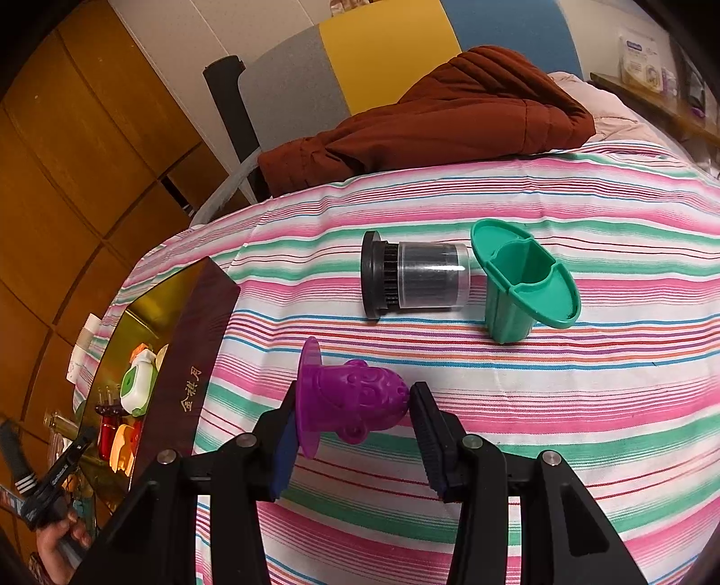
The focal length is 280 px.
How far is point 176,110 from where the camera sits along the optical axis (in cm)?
88.2

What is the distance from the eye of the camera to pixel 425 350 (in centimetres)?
16.9

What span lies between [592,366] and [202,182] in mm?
1538

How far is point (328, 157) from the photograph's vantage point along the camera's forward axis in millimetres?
358

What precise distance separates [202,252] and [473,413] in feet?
1.539

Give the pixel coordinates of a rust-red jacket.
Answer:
(427, 122)

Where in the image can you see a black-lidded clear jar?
(417, 281)

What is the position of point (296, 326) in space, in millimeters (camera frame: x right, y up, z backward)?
(-50, -10, -221)

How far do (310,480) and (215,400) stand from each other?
0.376 ft

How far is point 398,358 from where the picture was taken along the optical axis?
0.567 ft

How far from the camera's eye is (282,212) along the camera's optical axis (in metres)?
0.360

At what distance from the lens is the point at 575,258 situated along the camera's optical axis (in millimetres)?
160

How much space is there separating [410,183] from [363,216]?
0.070m

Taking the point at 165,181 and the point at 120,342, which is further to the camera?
the point at 165,181

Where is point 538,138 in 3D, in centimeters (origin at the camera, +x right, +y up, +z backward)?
(19.4, 18.8, -20.5)

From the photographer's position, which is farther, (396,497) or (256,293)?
(256,293)

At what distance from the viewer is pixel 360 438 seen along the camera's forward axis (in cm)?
10.8

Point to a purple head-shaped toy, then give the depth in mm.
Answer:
(354,400), 102 mm

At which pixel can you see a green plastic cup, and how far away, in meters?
[517,287], 0.107 meters

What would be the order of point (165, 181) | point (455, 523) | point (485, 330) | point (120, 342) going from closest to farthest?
point (455, 523), point (485, 330), point (120, 342), point (165, 181)

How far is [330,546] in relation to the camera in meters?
0.113
